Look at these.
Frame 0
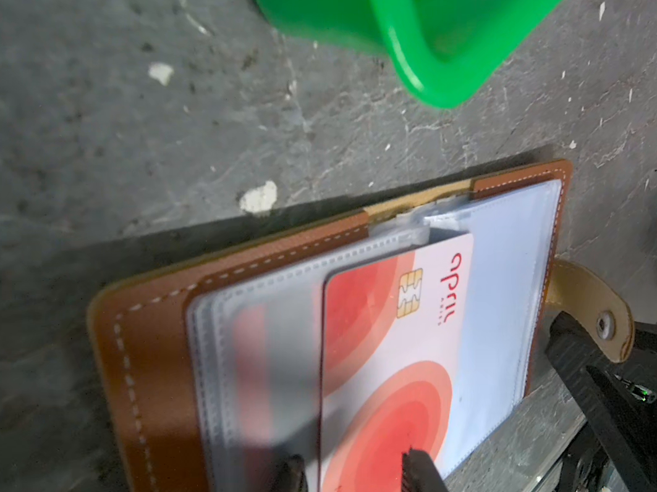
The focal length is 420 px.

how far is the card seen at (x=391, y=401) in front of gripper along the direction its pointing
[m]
Approximately 0.022m

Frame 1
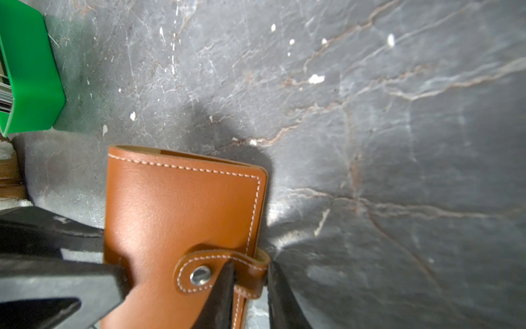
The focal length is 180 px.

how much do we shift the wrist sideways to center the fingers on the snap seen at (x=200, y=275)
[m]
Left: 0.023m

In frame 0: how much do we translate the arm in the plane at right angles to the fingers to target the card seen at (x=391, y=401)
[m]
Right: 0.010m, up: 0.001m

